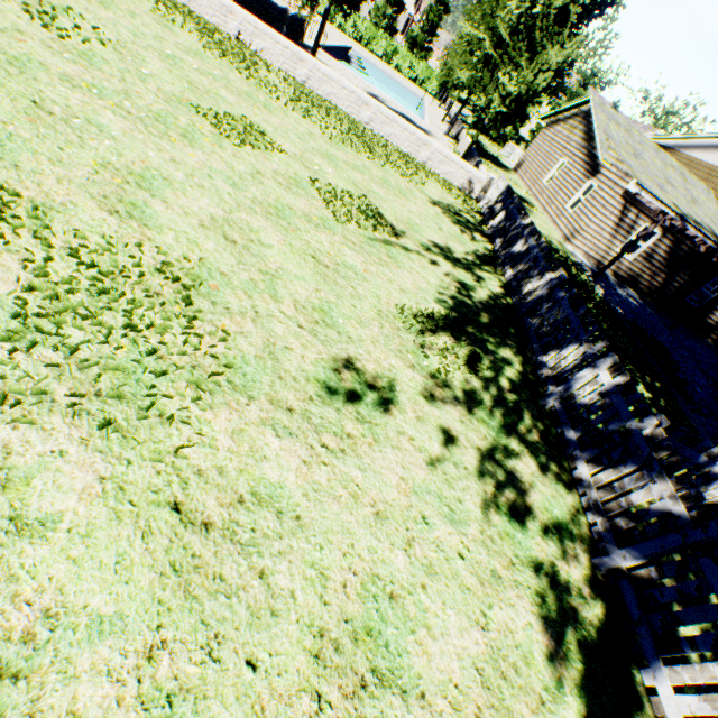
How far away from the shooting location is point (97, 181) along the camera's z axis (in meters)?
4.25

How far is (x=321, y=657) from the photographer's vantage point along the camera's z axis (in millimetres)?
2334

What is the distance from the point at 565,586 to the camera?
12.2 ft

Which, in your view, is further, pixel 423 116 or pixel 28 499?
pixel 423 116

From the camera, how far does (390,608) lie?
8.98ft

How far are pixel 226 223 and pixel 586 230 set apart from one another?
18.1m

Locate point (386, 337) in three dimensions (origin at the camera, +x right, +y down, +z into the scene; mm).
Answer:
(387, -308, 5059)

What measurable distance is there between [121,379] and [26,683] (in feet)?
6.01

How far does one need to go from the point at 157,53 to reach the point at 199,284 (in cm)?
759

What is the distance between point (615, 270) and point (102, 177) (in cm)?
2131

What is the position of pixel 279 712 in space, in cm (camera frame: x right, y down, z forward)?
(-46, 205, 207)

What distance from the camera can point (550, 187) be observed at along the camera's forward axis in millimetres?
21812

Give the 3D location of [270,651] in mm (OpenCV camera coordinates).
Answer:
(-548, 1817, 2232)

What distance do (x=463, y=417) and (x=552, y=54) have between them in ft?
46.3

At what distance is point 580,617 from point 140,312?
204 inches

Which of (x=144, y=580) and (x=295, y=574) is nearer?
(x=144, y=580)

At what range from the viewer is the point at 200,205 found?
4.94 meters

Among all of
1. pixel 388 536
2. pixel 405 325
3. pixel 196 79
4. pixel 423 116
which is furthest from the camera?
pixel 423 116

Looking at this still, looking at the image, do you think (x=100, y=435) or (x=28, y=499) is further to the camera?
(x=100, y=435)

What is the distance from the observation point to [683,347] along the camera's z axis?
1534cm

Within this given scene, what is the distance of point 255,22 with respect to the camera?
38.2 feet

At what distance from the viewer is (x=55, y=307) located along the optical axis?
2986mm

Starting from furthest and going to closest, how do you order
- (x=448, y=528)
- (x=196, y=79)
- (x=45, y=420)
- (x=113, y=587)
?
(x=196, y=79)
(x=448, y=528)
(x=45, y=420)
(x=113, y=587)
